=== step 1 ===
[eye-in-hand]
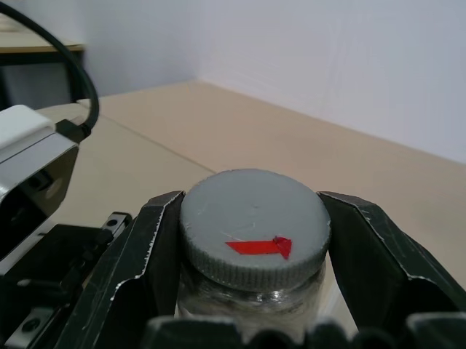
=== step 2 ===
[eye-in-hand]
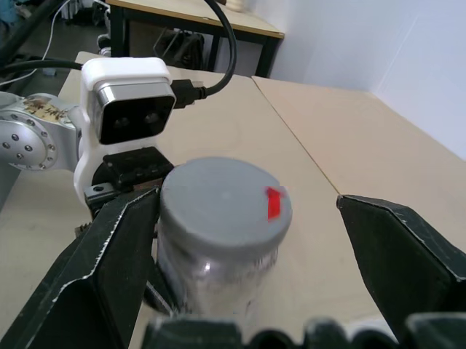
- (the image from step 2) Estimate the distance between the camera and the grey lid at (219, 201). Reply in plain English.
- The distance from the camera to the grey lid at (219, 201) is 10.3 cm.
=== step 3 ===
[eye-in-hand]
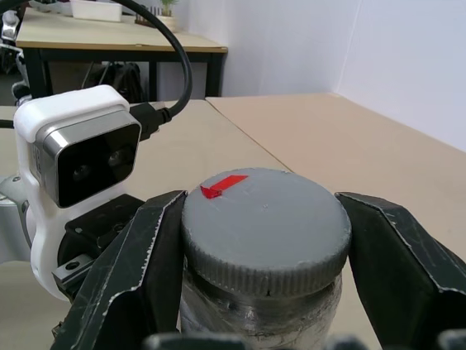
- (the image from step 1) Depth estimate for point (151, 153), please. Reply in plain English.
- Point (151, 153) sits 45.4 cm from the camera.
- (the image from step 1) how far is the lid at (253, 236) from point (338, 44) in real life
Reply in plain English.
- Point (338, 44) and the lid at (253, 236) sit about 70.4 cm from each other.
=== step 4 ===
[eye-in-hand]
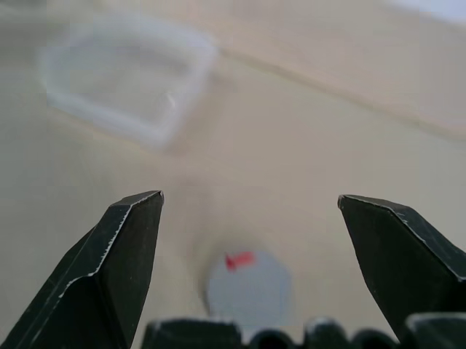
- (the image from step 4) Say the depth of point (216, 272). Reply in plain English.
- The distance from the camera to point (216, 272) comes out to 17.2 cm.
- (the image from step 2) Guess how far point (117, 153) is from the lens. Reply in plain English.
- Point (117, 153) has a depth from the camera of 18.1 cm.
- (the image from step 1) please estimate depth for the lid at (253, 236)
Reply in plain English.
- Measured from the camera, the lid at (253, 236) is 7.7 cm away.
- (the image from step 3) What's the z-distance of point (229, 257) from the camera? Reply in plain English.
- The distance between the lens and point (229, 257) is 7.5 cm.
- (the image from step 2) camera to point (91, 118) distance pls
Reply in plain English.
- The camera is separated from point (91, 118) by 16.0 cm.
